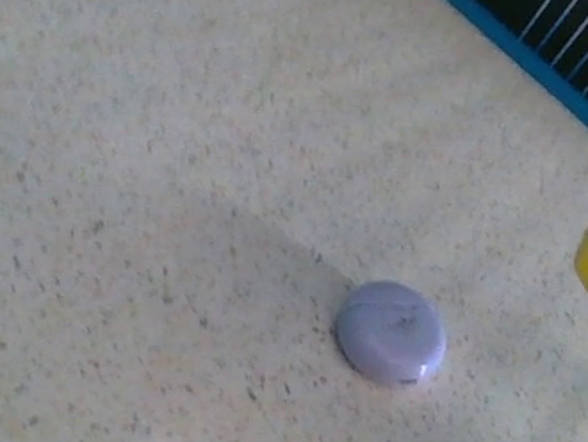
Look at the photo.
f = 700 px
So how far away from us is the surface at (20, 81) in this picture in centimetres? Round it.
34 centimeters
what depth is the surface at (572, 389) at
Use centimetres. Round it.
34 centimeters
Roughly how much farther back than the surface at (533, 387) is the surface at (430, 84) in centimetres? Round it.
15 centimeters
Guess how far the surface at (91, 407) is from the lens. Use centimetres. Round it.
24 centimeters
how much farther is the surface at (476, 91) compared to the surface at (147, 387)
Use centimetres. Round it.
25 centimeters
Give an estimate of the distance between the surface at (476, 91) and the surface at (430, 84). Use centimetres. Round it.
4 centimeters
